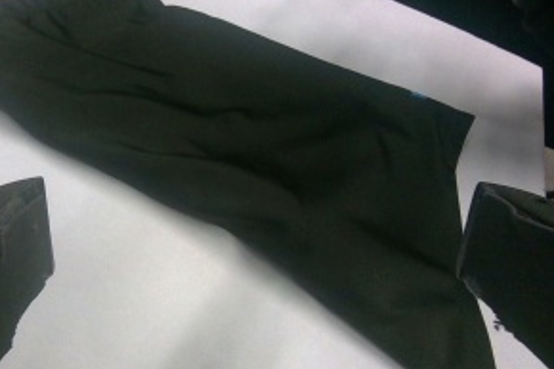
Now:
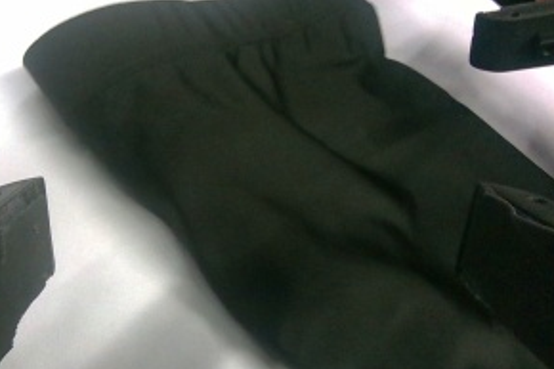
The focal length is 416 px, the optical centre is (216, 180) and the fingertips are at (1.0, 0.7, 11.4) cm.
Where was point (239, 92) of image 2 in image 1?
[32, 36]
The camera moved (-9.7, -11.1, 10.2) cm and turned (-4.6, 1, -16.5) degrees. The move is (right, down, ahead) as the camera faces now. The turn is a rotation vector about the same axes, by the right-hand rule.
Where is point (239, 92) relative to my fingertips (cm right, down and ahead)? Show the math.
Same point in image 1: (32, 36)
Lens distortion: small
Corrected for the turn = (32, 36) rotated by (4.6, -1, 16.5) degrees = (72, -54)
Parallax in x = 72 - 239 = -167 px
Pixels from centre = 72 - 216 = -144 px
Depth = (focal length · move right - pixels from centre · move ahead) / parallax = (416 · (-9.7) - (-144) · 10.2) / (-167) = (-4035.2 - (-1468.8)) / (-167) = -2566.4 / (-167) = 15.4 cm
Right of the camera = (x - centre x) · depth / focal length = (239 - 216) · 15.4 / 416 = 0.9 cm
Down from the camera = (y - centre y) · depth / focal length = (92 - 180) · 15.4 / 416 = -3.3 cm
Offset = (right, down, depth) - fingertips = (0.9, -3.3, 15.4) - (1.0, 0.7, 11.4) = (-0.1, -4.0, 4.0) cm
Between the fingers? no
